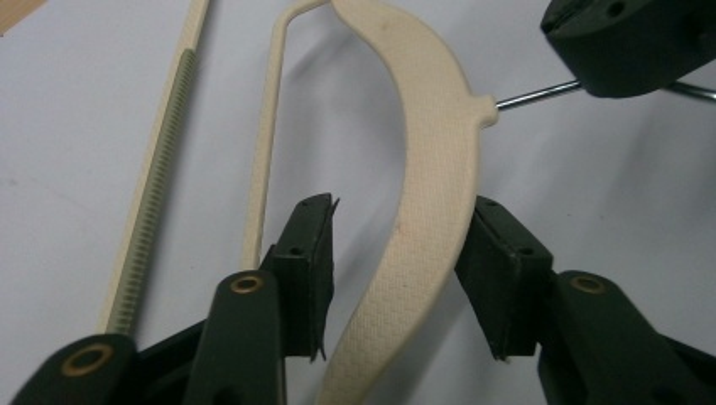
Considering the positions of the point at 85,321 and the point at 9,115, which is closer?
the point at 85,321

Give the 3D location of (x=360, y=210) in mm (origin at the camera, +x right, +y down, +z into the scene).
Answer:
(1, 3, 133)

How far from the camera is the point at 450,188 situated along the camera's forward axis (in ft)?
0.29

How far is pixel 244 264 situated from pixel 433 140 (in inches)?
2.77

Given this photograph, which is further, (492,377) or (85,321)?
(85,321)

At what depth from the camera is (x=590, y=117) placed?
137 millimetres

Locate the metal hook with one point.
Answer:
(536,93)

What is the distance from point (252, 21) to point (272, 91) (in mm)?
56

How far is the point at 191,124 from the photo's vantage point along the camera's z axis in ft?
0.53

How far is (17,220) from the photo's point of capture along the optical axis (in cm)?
15.0

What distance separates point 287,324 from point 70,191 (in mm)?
137

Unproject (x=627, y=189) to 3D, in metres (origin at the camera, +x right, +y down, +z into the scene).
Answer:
(0.091, -0.004, 0.123)

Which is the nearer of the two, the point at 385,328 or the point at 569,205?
the point at 385,328

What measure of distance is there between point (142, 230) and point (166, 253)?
14 mm

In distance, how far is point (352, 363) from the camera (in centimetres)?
8.2

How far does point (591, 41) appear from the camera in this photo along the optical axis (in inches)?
2.75

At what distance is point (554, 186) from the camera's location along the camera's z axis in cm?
12.7

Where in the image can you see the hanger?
(431, 159)

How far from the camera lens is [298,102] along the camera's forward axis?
158 mm
